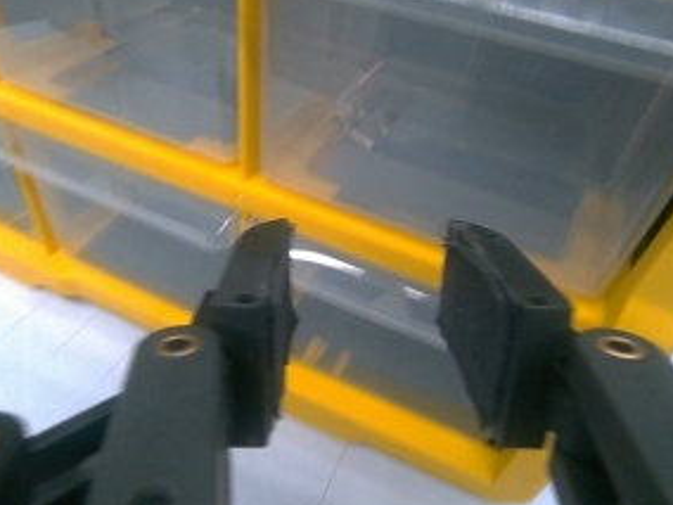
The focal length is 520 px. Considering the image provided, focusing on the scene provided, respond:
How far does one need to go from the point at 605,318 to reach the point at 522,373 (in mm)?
77

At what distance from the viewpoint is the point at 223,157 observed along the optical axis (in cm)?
17.5

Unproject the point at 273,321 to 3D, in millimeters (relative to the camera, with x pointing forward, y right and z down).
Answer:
(82, -10, 11)

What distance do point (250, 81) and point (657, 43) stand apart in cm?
10.2

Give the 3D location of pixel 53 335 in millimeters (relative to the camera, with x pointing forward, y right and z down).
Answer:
(260, -146, 43)

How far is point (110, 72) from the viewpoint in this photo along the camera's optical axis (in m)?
0.17

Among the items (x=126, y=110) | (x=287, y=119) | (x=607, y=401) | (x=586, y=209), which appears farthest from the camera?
(x=126, y=110)

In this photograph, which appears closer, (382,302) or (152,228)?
(382,302)

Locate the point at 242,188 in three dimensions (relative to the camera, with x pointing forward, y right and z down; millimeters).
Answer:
(172, -31, -21)

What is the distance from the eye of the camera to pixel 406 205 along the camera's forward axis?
0.16m

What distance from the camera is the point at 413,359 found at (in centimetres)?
19.9

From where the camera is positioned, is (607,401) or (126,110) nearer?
(607,401)

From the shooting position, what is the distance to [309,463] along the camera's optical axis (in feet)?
0.75

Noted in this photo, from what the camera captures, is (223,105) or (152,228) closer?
(223,105)

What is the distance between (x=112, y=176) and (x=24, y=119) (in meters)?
0.04

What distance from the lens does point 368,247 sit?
0.16 meters

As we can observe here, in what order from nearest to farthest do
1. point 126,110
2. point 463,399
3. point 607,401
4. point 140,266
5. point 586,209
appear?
point 607,401 < point 586,209 < point 126,110 < point 463,399 < point 140,266

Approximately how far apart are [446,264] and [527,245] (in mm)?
36

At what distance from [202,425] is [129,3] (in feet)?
0.47

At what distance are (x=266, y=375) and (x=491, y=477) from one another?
0.525ft

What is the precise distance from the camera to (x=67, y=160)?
0.20 m

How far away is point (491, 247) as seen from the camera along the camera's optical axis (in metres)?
0.10

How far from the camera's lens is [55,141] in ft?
0.64
